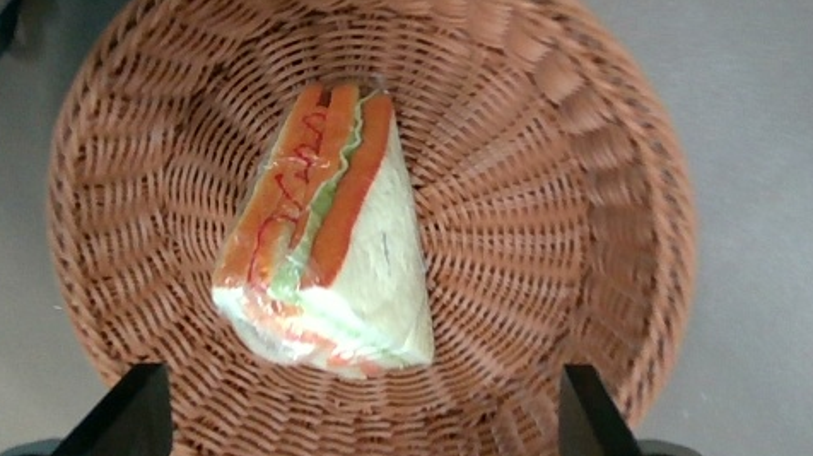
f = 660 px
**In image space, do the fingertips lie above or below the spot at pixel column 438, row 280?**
below

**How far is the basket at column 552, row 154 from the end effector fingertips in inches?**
7.0 inches

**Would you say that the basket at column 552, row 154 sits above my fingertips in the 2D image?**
yes

